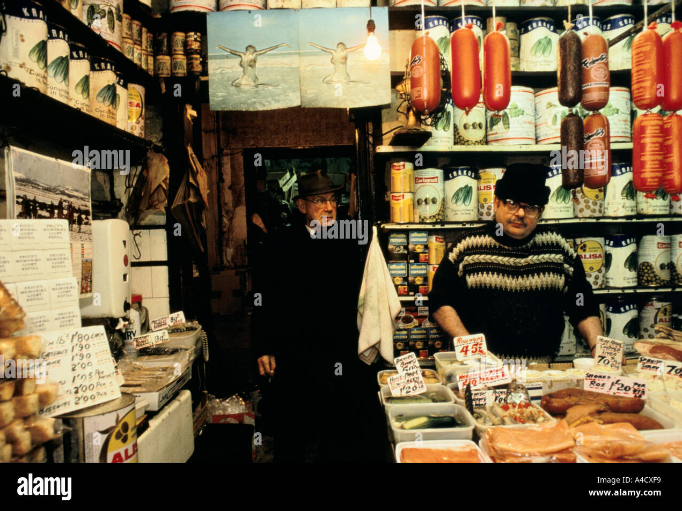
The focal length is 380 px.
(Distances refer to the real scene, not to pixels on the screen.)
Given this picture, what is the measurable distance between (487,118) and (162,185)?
2699mm

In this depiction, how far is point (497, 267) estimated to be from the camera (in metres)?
2.57

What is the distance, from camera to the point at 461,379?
1822mm

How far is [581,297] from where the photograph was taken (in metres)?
2.56

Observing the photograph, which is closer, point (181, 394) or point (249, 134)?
point (181, 394)

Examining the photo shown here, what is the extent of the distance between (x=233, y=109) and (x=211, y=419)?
2617mm

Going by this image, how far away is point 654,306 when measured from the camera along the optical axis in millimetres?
3186

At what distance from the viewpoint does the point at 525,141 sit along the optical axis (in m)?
3.09

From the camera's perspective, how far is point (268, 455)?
3536 millimetres

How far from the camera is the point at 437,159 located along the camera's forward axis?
358cm

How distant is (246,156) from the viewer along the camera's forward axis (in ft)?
14.6

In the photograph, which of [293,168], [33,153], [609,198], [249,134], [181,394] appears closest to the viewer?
[33,153]

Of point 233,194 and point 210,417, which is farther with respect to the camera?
point 233,194

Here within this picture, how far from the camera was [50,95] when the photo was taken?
195 cm

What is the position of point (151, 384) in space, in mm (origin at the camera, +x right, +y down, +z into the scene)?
(-1123, 764, 2259)

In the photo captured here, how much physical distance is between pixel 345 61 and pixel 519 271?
79.3 inches

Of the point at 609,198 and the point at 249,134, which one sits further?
the point at 249,134

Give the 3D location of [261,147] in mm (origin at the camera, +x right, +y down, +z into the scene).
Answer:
(-909, -1228, 4335)

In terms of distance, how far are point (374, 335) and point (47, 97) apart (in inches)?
92.5

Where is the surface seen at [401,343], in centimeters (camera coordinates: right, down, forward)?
(51, 74, 320)

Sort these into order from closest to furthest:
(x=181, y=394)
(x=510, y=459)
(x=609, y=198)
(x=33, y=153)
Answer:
(x=510, y=459) < (x=33, y=153) < (x=181, y=394) < (x=609, y=198)

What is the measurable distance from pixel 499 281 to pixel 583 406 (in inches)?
39.9

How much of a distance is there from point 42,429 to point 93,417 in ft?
0.63
